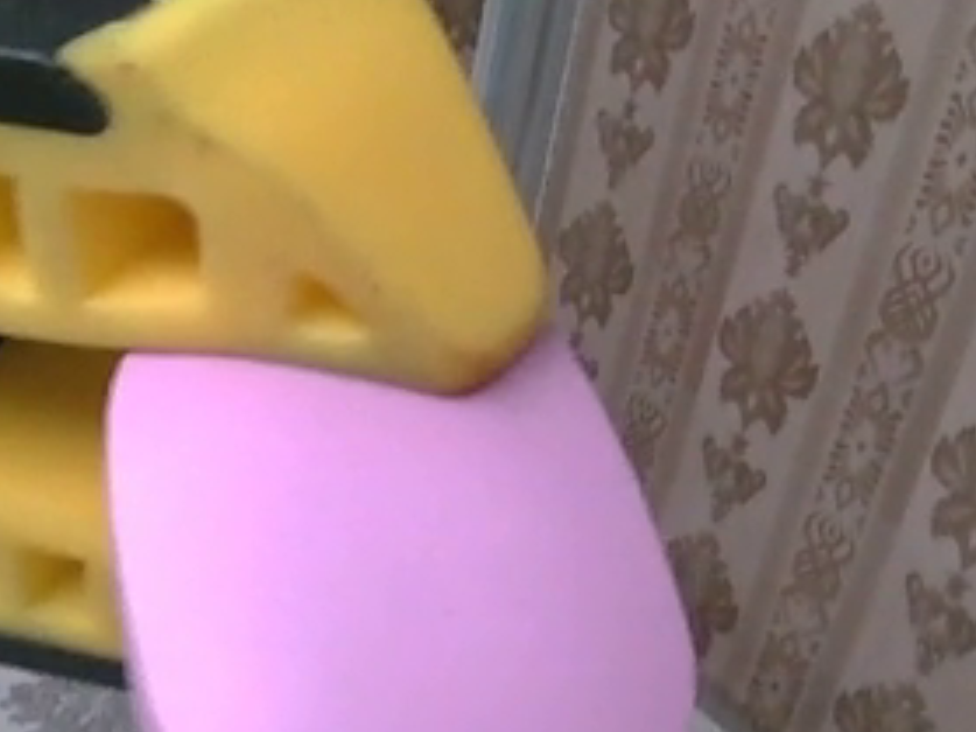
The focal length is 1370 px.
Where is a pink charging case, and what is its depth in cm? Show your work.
Location: (411, 656)
Edges: (132, 671), (687, 643)
Size in the image = √((687 − 132)² + (671 − 643)²) = 556 px
Real size ≈ 4.0 cm
Distance = focal length × real size / size in the image = 1370 × 4.0 / 556 = 9.9 cm
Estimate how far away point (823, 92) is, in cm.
63.5
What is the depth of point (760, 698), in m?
0.71
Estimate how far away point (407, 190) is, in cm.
10.3
